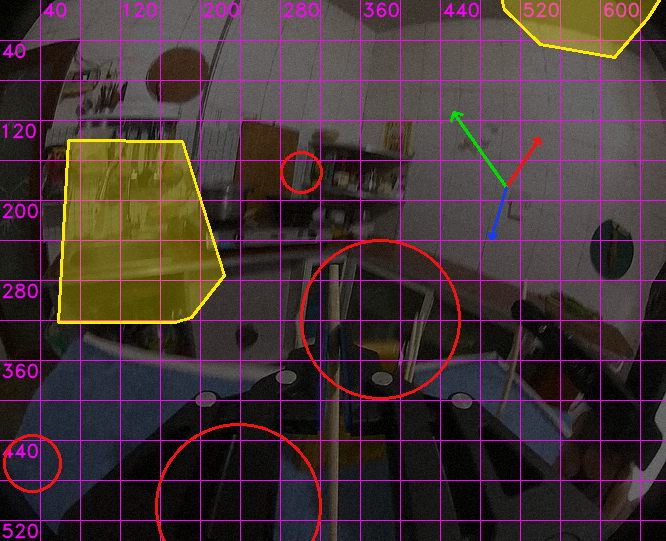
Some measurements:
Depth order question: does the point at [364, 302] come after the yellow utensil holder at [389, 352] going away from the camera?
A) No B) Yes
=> B)
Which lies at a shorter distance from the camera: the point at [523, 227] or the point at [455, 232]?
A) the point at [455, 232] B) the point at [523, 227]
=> B)
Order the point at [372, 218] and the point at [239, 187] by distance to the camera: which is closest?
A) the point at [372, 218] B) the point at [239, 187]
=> B)
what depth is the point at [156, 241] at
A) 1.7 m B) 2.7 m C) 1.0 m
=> C)
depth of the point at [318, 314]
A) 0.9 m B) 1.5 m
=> B)
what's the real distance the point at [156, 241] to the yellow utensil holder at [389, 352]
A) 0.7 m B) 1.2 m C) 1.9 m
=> B)
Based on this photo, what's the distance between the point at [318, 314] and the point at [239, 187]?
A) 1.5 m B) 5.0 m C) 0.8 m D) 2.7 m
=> C)
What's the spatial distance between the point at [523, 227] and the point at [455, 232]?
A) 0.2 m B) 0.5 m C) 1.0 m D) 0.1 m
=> B)
